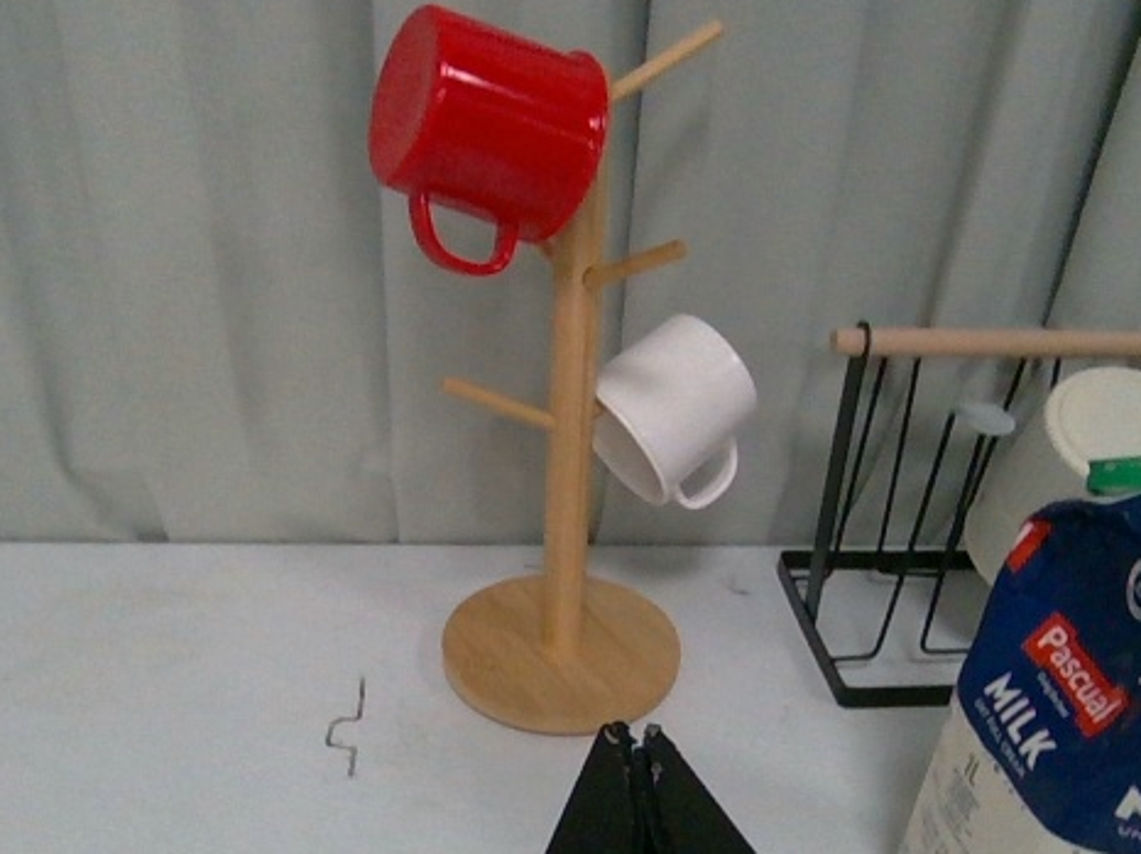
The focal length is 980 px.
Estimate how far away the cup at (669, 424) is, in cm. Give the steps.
Physical size ≈ 8.4 cm
Opposite edges: (617, 477), (738, 356)
Apparent size = √((738 − 617)² + (477 − 356)²) = 171 px
Depth = focal length × physical size / apparent size = 980 × 8.4 / 171 = 48.1 cm
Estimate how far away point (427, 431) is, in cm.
55.9
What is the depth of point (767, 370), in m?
0.544
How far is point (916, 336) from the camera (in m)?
0.464
